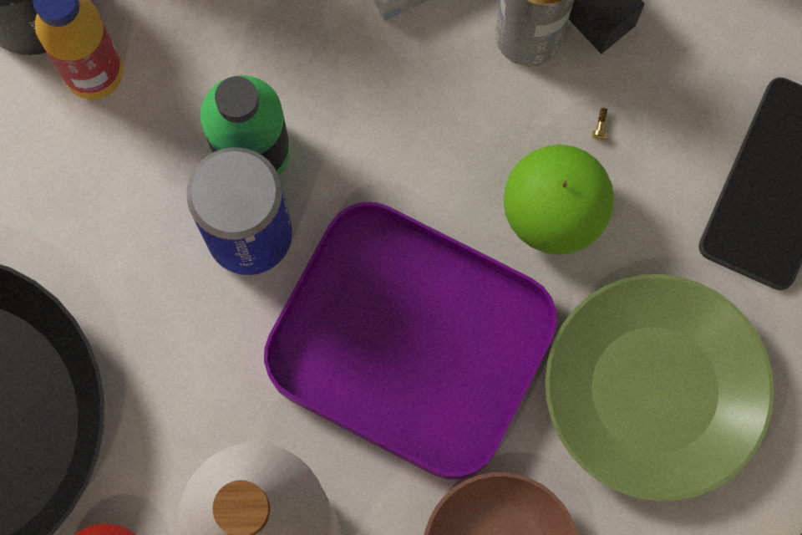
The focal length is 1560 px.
distance camera to the plate seen at (x=659, y=387)	116.3 cm
distance camera to the tray seen at (x=410, y=339)	117.1 cm
distance camera to the spot at (x=388, y=249)	118.7 cm
distance camera to the bottle seen at (x=246, y=119)	109.1 cm
distance camera to the spot at (x=98, y=325)	117.6 cm
distance camera to the spot at (x=676, y=402)	116.1 cm
the spot at (x=622, y=413) depth	115.9 cm
